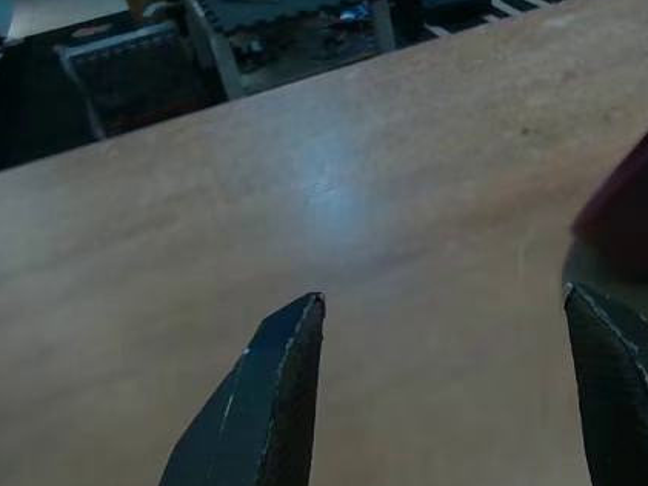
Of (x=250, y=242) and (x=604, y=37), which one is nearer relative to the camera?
(x=250, y=242)

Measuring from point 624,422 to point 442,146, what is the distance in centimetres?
28.7

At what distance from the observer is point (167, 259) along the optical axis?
0.316 meters

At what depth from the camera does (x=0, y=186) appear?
419mm

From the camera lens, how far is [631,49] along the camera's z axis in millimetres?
405

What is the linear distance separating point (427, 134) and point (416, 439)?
207 mm

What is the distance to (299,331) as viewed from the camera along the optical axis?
3.78 inches

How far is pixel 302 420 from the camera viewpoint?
9.1 centimetres

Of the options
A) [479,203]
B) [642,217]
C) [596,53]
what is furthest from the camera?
[596,53]

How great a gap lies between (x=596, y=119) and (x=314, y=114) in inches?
6.94

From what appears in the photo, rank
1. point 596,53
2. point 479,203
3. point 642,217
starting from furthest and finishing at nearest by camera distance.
point 596,53
point 479,203
point 642,217

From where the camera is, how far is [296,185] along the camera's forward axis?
0.347 metres

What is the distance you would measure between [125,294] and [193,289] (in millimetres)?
33

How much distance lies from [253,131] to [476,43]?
18.4cm

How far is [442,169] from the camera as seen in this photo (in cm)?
33.2

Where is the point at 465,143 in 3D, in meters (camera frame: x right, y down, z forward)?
(0.080, -0.056, 0.349)

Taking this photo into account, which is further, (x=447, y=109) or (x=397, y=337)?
(x=447, y=109)

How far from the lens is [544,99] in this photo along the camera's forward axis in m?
0.375

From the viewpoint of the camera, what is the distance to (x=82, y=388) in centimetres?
25.9

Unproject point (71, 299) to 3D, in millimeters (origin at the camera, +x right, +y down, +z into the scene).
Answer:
(-115, 26, 307)

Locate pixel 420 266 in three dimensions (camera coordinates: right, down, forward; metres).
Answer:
(0.042, 0.010, 0.271)

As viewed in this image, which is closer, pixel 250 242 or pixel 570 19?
pixel 250 242

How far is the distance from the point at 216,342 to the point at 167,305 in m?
0.038
